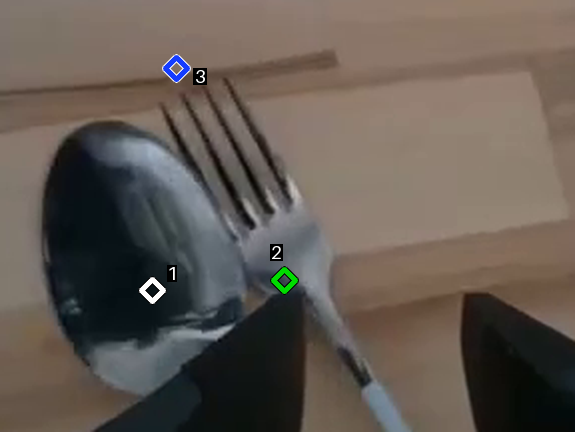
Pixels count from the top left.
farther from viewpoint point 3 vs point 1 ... point 3
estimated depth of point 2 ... 15.4 cm
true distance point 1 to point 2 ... 3.2 cm
